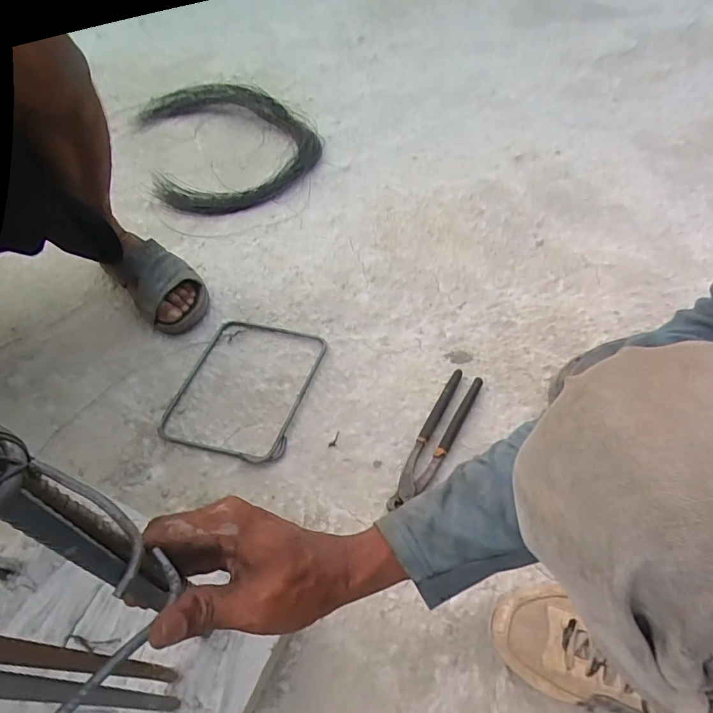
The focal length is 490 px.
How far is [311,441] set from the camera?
63.2 centimetres

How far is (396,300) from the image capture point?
2.600ft

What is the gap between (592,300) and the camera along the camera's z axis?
2.543 ft

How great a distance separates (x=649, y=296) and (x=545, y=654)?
58.0 cm

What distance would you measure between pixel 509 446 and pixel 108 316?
2.274 ft

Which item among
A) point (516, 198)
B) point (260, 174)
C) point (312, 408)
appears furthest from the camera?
point (260, 174)

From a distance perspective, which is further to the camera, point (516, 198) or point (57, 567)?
point (516, 198)

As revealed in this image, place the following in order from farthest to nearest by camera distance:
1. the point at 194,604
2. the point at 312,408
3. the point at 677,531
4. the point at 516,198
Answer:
the point at 516,198, the point at 312,408, the point at 194,604, the point at 677,531

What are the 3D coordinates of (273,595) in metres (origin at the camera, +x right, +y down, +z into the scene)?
(-0.049, 0.141, 0.286)

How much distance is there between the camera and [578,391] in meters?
0.188

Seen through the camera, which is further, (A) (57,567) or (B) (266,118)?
(B) (266,118)

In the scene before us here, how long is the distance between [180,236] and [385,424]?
55.5cm

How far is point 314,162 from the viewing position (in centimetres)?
108.2

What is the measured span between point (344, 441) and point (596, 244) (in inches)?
22.98

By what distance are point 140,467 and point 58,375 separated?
224 mm

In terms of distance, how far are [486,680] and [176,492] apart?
0.393 m

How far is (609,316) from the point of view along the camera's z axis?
2.485ft

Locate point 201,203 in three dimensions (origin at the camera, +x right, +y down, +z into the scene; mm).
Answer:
(-303, -300, 952)

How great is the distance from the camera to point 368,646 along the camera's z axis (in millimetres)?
493

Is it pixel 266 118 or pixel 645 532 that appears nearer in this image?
pixel 645 532

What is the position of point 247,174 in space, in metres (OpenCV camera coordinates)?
(-0.232, -0.386, 1.030)

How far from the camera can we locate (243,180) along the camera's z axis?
1.032m

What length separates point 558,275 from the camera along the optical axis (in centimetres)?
81.2
